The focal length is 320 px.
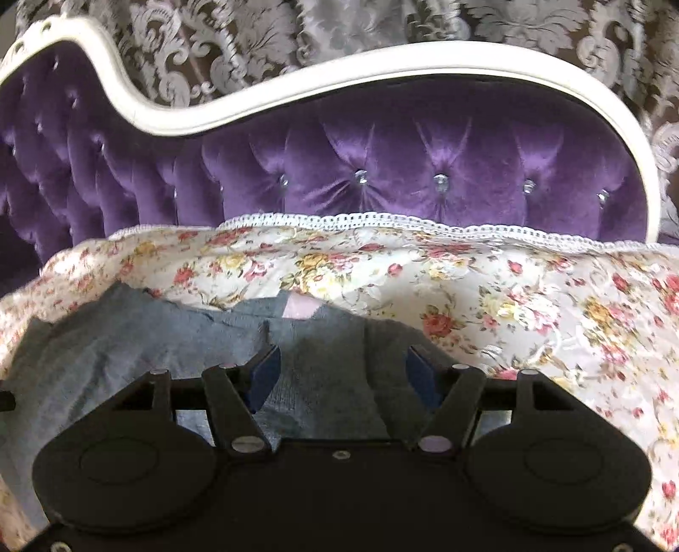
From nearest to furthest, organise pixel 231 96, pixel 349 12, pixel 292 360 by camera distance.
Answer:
pixel 292 360
pixel 349 12
pixel 231 96

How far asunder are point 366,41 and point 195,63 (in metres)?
0.252

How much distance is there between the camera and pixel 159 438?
0.163 ft

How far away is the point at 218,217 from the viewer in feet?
1.332

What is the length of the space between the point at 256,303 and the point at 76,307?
260 mm

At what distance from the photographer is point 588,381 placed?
147mm

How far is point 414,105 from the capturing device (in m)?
0.273

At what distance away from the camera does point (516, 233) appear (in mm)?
291

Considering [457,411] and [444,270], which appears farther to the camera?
[444,270]

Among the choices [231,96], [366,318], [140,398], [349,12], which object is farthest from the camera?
[231,96]

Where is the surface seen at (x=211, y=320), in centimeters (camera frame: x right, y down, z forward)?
(-10.3, 3.0, 22.8)

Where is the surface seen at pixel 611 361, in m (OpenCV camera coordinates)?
(0.180, 0.054, 0.152)

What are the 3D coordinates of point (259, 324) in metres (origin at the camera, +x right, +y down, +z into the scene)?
(-0.060, 0.031, 0.219)

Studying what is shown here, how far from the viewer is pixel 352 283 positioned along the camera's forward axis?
247 mm

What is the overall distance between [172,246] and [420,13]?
15.17 inches

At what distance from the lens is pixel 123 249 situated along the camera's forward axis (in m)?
0.346

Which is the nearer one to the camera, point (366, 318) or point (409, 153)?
point (366, 318)

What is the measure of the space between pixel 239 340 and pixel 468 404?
17.3 centimetres

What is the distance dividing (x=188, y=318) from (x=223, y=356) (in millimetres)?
61

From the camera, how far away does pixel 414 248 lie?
266 millimetres

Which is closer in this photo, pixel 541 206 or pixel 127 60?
pixel 541 206

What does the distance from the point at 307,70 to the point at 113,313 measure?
0.332 m

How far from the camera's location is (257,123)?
1.098 ft
